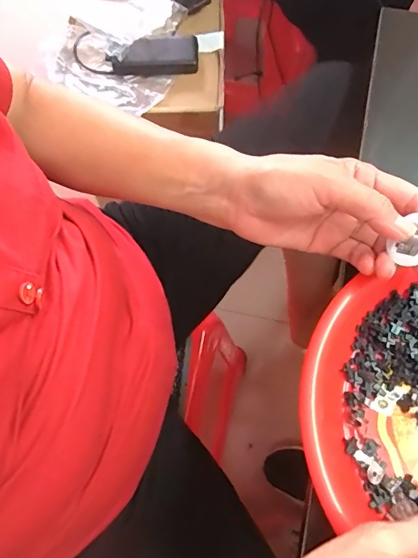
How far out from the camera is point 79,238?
0.322 meters

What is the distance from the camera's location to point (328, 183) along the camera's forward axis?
25.6 centimetres

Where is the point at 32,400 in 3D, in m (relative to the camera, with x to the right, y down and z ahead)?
(-0.108, 0.074, 0.262)

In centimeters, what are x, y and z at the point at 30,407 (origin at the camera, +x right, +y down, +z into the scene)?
(-10.9, 7.8, 26.1)

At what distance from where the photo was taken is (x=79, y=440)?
298mm

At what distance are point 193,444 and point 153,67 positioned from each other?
25.39 inches

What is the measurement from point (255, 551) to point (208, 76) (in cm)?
71.7

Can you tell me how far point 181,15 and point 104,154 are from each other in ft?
2.084

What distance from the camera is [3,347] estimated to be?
0.801 feet

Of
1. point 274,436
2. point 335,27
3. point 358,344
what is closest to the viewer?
point 358,344

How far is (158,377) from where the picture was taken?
37.2cm

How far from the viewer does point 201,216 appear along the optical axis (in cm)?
31.8

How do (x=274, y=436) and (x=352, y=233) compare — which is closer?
(x=352, y=233)

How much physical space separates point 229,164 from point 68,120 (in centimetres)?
13.9

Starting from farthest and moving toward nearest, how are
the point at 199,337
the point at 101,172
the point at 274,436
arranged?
the point at 274,436 > the point at 199,337 > the point at 101,172

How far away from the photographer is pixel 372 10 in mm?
825

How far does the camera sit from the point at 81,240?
322 mm

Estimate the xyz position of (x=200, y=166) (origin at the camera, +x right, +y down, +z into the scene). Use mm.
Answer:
(-6, -78, 297)

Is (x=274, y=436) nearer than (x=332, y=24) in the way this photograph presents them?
No

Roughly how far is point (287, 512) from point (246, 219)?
0.788m

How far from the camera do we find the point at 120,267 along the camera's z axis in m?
0.367

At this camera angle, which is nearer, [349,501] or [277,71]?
[349,501]

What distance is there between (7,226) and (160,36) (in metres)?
0.688
